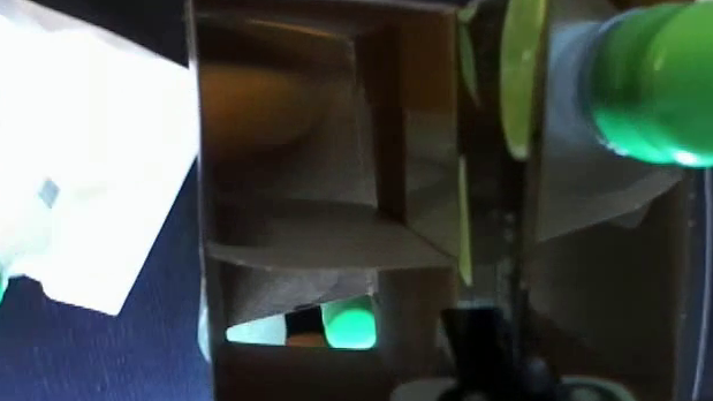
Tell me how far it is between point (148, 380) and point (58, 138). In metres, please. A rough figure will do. 0.19 metres
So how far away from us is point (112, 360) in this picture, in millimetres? 562 millimetres
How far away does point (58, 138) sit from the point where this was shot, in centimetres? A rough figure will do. 48 centimetres
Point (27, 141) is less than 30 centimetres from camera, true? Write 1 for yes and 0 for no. 0
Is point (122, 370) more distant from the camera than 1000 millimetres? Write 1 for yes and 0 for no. 0
